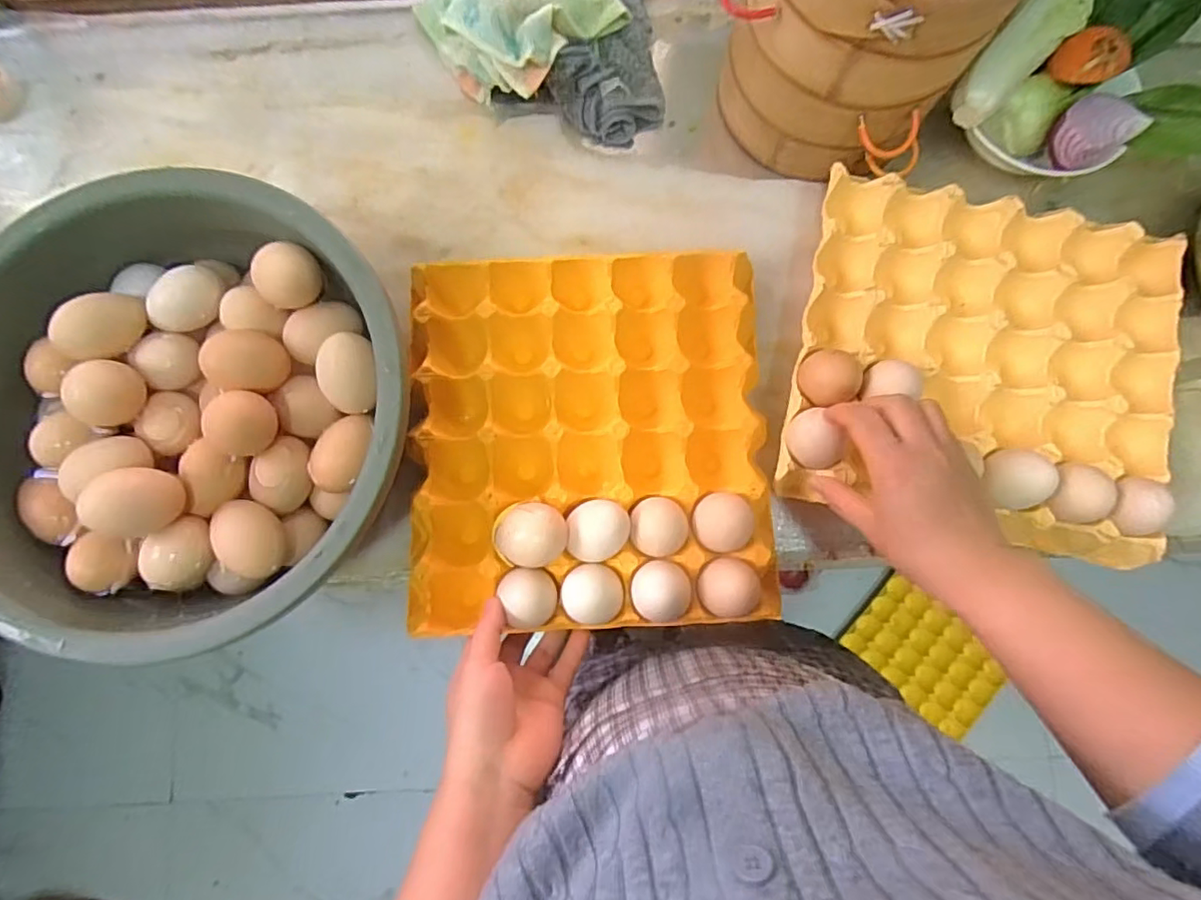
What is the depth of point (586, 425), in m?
0.433
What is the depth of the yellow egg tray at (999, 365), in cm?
47.3
